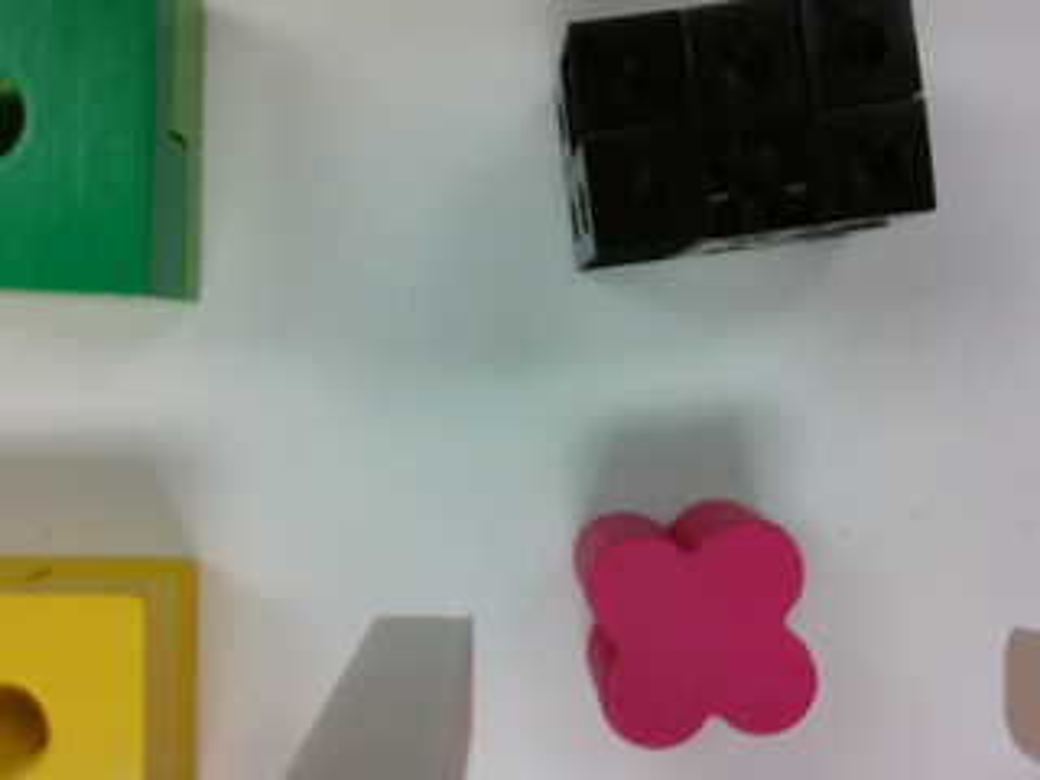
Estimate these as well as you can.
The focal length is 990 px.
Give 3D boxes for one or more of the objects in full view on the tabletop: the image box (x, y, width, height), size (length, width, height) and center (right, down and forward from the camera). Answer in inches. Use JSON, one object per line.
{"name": "pink flower-shaped block", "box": [575, 504, 241, 244], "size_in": [1.6, 1.5, 1.0], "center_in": [1.3, 1.7, 7.6]}

